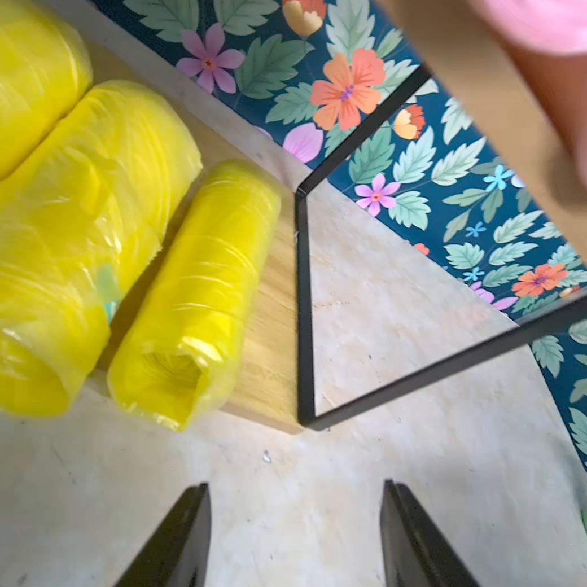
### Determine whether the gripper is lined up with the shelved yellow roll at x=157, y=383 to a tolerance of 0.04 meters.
no

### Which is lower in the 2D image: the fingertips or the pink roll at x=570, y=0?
the fingertips

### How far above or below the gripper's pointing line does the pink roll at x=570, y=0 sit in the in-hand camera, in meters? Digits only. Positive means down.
-0.10

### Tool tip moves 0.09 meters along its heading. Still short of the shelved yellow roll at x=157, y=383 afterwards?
no

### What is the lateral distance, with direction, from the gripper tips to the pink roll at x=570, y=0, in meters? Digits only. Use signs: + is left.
-0.04

